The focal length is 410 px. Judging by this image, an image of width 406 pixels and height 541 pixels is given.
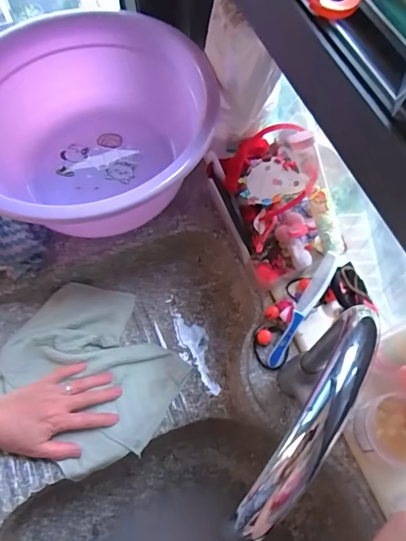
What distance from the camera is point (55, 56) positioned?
71.0 centimetres

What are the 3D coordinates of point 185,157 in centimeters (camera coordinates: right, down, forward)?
(-2.3, -15.1, 55.0)

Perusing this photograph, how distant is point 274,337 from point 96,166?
0.449 meters

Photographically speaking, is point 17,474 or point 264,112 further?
point 264,112

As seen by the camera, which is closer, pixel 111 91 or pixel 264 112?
pixel 264 112

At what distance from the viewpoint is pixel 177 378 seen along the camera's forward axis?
66.2cm

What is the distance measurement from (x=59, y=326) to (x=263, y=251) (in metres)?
0.340

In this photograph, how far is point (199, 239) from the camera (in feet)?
2.410

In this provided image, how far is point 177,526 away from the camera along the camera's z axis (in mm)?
693

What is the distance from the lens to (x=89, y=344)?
63.7cm

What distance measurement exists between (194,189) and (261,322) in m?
0.250

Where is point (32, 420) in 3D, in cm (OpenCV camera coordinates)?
(-23.0, 20.2, 55.5)

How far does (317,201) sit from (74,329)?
0.417 m

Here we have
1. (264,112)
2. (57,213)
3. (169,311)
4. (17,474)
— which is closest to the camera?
(57,213)

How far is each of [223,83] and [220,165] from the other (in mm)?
125

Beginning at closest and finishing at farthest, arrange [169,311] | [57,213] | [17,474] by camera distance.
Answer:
[57,213] < [17,474] < [169,311]

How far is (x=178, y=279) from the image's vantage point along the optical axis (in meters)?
0.756

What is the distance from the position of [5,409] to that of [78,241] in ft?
0.890

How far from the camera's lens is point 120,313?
68.1 centimetres

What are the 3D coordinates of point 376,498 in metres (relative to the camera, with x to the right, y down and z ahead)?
(0.210, 0.276, 0.495)

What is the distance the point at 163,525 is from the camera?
69.1cm

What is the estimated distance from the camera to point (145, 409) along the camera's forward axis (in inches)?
24.79

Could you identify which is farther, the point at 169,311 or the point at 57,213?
the point at 169,311
